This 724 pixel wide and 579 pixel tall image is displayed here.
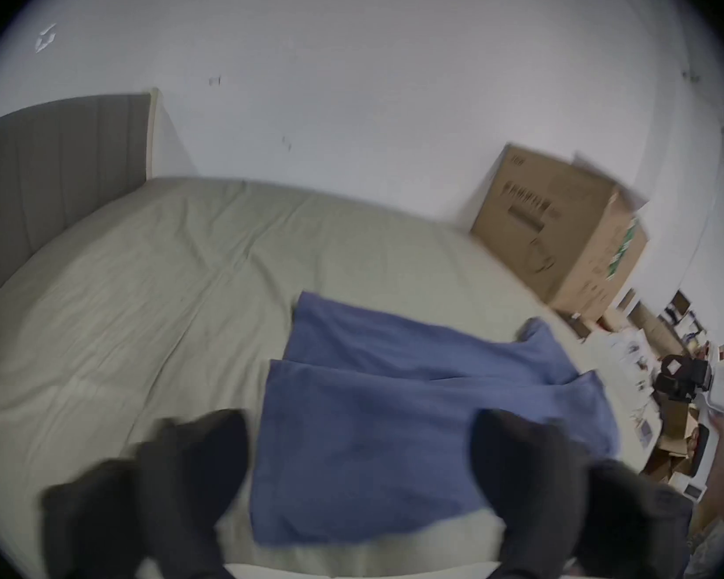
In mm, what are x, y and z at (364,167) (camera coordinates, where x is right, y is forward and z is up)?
(10, 938, 493)

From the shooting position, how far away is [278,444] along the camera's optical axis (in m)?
0.198

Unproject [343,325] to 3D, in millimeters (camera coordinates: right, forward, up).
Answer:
(-25, 345, -50)

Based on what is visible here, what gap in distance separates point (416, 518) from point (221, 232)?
598mm

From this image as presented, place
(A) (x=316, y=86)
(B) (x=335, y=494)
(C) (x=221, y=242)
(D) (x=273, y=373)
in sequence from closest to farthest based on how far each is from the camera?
1. (B) (x=335, y=494)
2. (D) (x=273, y=373)
3. (C) (x=221, y=242)
4. (A) (x=316, y=86)

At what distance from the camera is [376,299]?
44.3 centimetres

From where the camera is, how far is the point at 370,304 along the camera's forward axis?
1.386 feet

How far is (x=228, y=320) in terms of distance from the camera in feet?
0.997

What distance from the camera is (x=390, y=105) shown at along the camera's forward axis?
31.38 inches

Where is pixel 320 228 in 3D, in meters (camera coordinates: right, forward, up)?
(-0.109, 0.639, 0.160)

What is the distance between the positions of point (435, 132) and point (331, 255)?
30.52 inches

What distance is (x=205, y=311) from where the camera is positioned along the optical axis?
30.3 centimetres

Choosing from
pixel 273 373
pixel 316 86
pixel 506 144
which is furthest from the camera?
pixel 506 144

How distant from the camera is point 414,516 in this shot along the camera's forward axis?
16.5cm

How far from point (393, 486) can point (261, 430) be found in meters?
0.140

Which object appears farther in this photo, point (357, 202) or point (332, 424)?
point (357, 202)

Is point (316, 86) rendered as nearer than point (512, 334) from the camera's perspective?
No

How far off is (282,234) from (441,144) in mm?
798

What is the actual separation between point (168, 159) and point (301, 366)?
107.0 cm

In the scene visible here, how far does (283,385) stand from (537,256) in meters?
0.921

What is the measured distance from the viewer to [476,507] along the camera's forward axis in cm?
17.5

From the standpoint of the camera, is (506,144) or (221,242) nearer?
(221,242)

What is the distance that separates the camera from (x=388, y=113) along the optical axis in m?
0.819
